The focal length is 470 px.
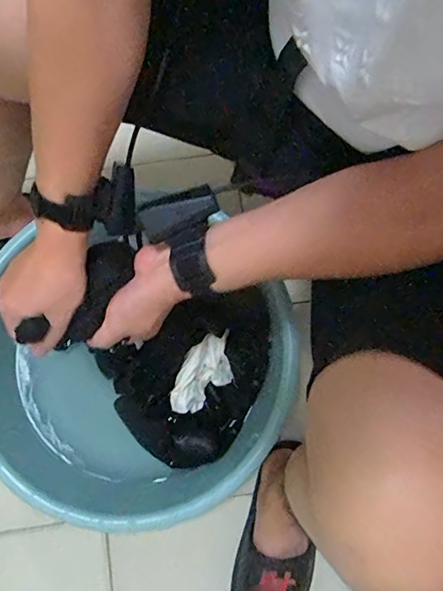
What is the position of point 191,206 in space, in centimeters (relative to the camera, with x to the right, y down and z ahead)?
(-2.6, -7.8, 40.7)

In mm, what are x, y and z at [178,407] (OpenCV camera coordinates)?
(-63, 163, 675)

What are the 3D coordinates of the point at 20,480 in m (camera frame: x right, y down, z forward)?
(-0.256, 0.237, 0.594)

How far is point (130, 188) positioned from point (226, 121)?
0.488 feet

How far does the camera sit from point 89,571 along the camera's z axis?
0.776 meters

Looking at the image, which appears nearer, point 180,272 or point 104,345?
point 180,272

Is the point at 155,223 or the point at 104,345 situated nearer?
the point at 155,223

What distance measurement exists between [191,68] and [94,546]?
2.448 feet

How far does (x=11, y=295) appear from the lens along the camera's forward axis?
1.461 feet

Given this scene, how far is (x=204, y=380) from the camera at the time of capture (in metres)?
0.680

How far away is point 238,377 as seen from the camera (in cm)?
71.0

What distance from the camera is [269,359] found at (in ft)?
2.286

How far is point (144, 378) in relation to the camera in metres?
0.708

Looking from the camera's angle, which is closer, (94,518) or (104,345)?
(104,345)

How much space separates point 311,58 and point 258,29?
185mm

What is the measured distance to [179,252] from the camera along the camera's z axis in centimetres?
42.0

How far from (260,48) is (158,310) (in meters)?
0.303

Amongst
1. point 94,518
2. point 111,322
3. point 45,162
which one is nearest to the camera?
point 45,162

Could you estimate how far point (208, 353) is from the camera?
26.47 inches

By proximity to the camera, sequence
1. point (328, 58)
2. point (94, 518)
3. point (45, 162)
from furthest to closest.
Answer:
point (94, 518) → point (45, 162) → point (328, 58)

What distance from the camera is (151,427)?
0.708m

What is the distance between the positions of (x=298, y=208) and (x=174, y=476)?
463 millimetres

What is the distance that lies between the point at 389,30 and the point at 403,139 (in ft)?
0.348
